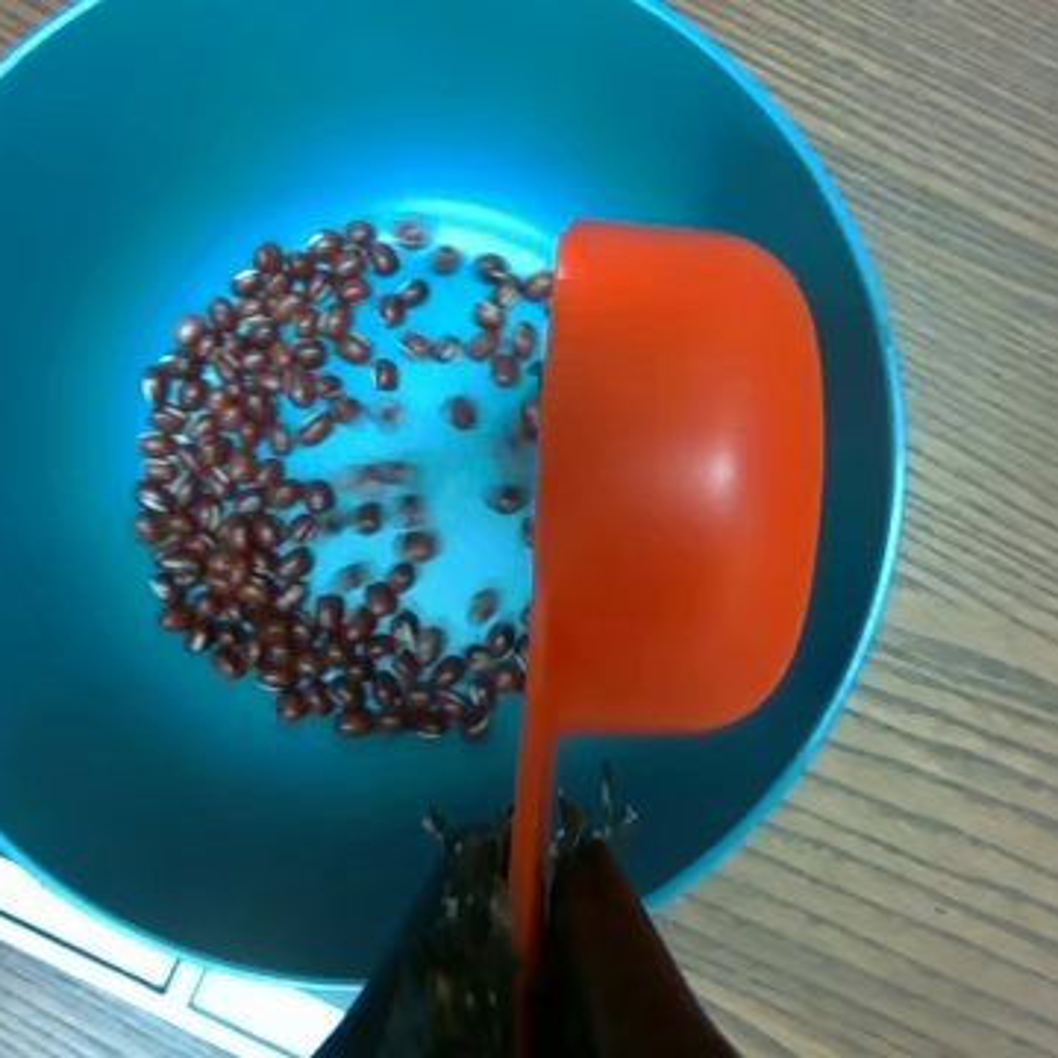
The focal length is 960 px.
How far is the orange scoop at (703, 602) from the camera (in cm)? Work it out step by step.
Actual span ~ 2.6 cm
Edges: (537, 591), (804, 610)
Span in the image = sqrt((804 - 537)**2 + (610 - 591)**2) = 268 px
Distance = focal length * actual span / span in the image = 960 * 2.6 / 268 = 9.3 cm
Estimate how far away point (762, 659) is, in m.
0.091
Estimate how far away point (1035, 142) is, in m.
0.254
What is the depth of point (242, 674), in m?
0.200
